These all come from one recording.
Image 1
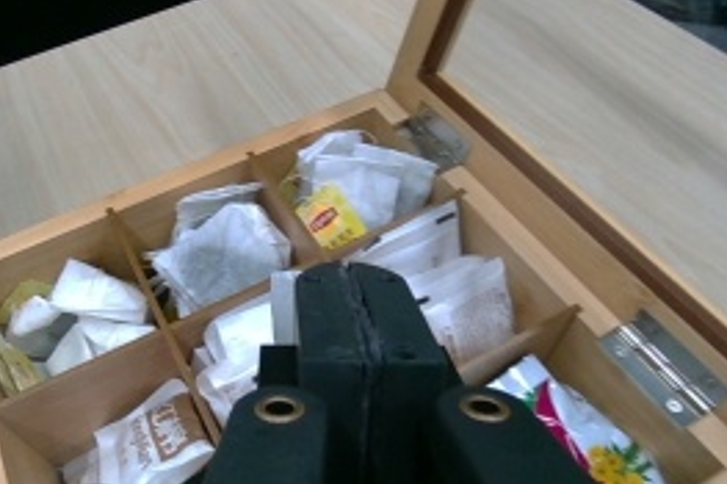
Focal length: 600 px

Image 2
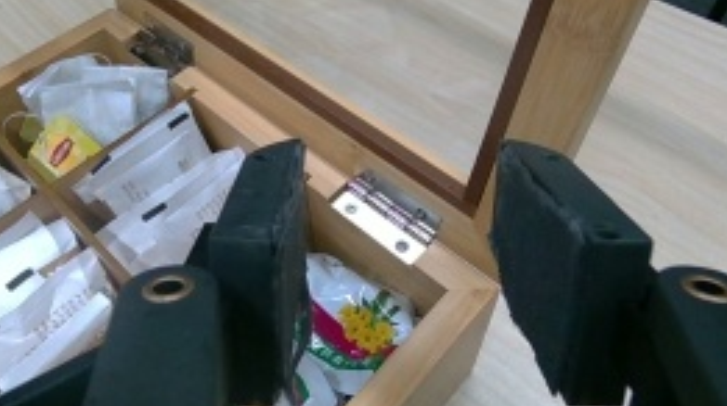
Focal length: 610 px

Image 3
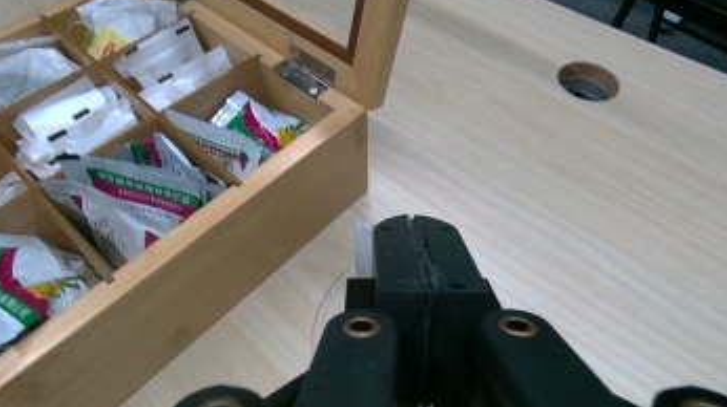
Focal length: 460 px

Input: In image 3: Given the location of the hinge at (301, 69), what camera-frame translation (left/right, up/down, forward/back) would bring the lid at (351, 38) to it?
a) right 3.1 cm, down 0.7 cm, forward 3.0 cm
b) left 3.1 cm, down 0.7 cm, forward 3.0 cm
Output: b)
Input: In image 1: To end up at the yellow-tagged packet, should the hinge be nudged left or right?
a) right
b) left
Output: b)
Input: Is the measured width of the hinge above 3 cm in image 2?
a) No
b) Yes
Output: a)
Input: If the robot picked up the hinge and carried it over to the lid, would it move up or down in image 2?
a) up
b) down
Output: a)
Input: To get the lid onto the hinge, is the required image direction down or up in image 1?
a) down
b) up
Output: a)
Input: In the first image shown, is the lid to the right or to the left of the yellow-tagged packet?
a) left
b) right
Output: b)
